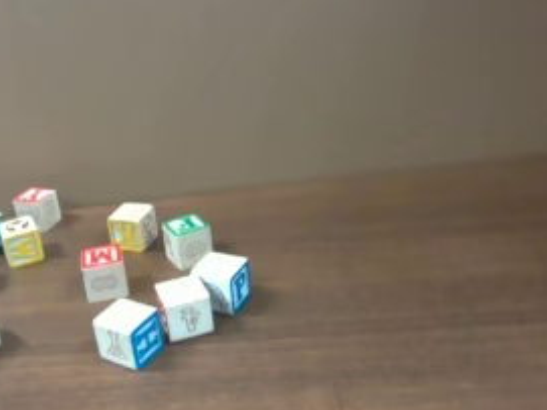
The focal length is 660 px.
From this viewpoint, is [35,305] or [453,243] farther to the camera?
[453,243]

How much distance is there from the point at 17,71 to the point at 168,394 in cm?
34.2

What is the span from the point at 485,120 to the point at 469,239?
0.535 feet

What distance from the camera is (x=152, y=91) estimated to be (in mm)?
588

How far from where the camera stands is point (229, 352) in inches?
16.23

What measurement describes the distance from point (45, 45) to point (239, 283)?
0.934 feet

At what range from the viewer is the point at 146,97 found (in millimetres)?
591

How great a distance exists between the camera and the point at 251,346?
0.42 metres

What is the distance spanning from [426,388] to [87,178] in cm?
37.7

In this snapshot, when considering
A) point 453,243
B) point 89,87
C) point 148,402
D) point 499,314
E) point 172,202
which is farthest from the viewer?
point 172,202

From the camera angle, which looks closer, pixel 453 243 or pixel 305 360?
pixel 305 360

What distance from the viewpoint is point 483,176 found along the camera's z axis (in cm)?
62.8

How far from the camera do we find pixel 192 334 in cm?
42.6

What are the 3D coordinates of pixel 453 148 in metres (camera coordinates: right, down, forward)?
(0.165, -0.053, 0.651)

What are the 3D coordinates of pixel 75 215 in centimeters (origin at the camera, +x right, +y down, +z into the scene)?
(-19.0, 1.0, 60.8)

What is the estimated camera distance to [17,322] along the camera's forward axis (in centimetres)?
44.9

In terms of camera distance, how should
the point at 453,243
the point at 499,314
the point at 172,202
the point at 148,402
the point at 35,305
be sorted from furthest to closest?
the point at 172,202
the point at 453,243
the point at 35,305
the point at 499,314
the point at 148,402

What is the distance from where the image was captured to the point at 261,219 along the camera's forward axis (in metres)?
0.57

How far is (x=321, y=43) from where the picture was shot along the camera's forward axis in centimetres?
59.1

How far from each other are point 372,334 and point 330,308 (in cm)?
3.9

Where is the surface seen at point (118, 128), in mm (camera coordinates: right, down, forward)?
(-146, -72, 599)

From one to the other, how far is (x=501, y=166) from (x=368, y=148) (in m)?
0.12

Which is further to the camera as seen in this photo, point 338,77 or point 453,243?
point 338,77
